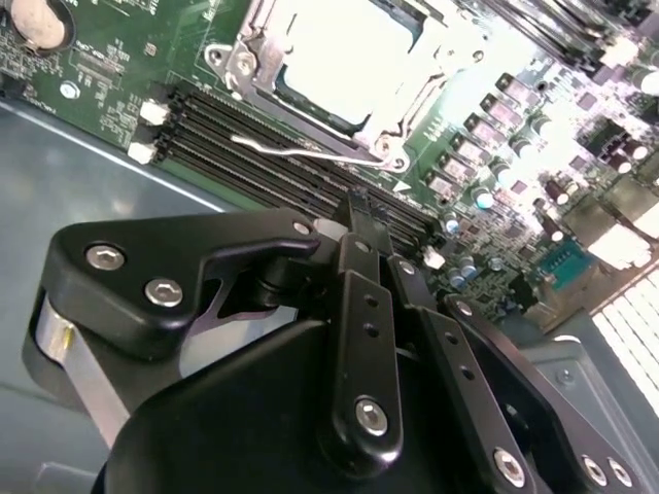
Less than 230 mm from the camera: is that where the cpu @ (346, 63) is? Yes
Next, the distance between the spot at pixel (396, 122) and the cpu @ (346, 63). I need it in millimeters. 34 mm
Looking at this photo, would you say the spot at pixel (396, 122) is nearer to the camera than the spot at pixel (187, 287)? No
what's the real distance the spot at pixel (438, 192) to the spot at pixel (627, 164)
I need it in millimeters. 83 mm
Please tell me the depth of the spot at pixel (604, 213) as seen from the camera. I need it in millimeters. 189 mm
